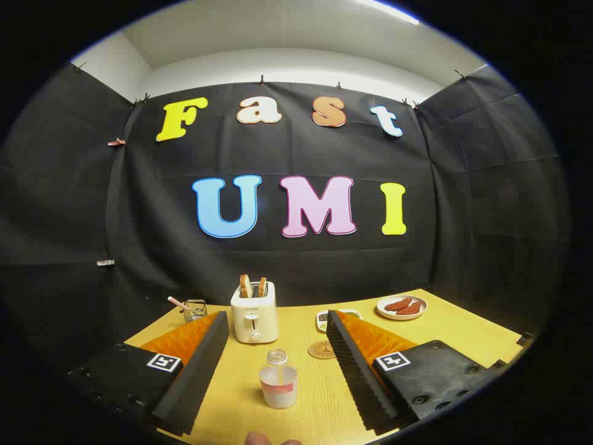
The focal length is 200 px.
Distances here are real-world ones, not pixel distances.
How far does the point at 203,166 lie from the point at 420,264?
4.413ft

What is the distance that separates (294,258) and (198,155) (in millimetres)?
702

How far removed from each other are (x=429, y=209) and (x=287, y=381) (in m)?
1.28

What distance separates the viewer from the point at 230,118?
86.3cm

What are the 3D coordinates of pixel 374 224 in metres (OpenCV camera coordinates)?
(0.395, 0.010, 0.979)

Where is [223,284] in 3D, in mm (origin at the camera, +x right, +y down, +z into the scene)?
(-311, 307, 797)

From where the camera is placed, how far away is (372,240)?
970 mm

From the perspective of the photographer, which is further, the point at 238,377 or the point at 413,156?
the point at 413,156

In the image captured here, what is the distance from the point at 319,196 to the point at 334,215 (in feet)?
0.40

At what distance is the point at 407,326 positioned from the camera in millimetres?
515

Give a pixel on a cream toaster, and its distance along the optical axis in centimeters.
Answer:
(254,316), 45.4 centimeters

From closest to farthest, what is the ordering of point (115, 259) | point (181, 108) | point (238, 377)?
point (238, 377) → point (115, 259) → point (181, 108)

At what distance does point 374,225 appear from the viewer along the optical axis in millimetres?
978

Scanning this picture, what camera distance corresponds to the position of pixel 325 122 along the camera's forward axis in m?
0.98

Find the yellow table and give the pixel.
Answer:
[461, 336]

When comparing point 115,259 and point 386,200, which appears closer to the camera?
point 115,259

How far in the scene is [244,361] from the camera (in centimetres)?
38.6

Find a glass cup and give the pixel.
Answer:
(194, 309)

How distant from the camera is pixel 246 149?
86.3 cm

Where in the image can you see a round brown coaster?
[321,350]

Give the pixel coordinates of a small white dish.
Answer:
(323, 319)

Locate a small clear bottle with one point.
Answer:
(278, 382)

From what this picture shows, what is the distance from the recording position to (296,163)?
0.91 metres
